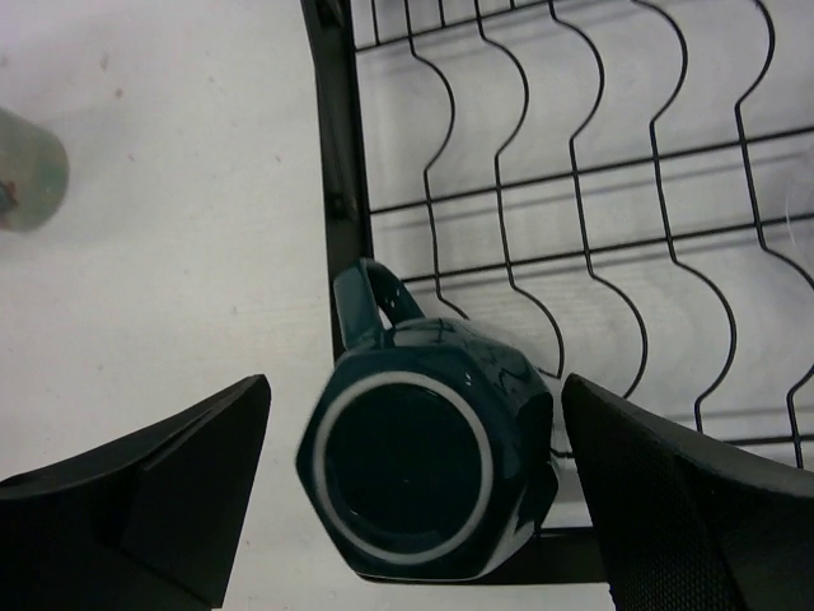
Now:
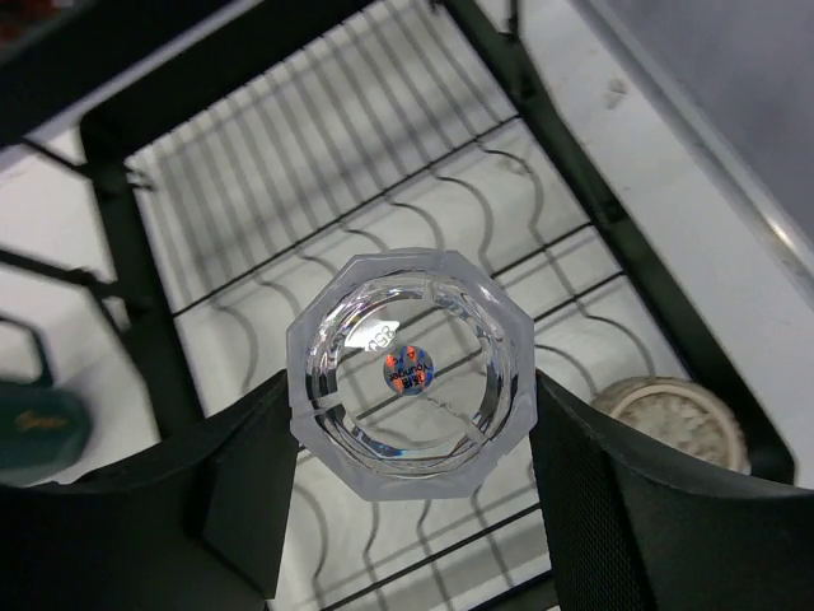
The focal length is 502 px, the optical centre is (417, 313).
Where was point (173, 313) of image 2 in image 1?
[355, 47]
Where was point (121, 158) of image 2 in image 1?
out of view
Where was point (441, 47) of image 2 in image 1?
out of view
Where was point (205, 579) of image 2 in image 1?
on the gripper
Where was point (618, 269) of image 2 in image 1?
out of view
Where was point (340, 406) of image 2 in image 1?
moved
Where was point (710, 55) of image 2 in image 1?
out of view
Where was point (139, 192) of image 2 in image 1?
out of view
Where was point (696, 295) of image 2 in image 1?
out of view
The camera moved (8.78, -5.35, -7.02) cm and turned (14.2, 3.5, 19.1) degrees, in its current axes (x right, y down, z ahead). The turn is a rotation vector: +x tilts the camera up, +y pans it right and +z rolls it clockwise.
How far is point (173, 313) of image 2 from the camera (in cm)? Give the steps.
Match in image 1: (355, 47)
Lens distortion: small
With the camera's turn undone = (355, 47) rotated by (-14.2, -3.5, -19.1) degrees = (272, 222)
Disparity in x = 272 - 173 = 99 px
Pixels from centre = 272 - 417 = -145 px
Depth = (focal length * move right - pixels from centre * move ahead) / disparity = (502 * 8.78 - (-145) * (-7.02)) / 99 = (4407.56 - 1017.9) / 99 = 3389.66 / 99 = 34.2 cm
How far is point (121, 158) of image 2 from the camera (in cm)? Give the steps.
Match in image 1: out of view, so can't triangulate
Estimated depth: about 37.4 cm
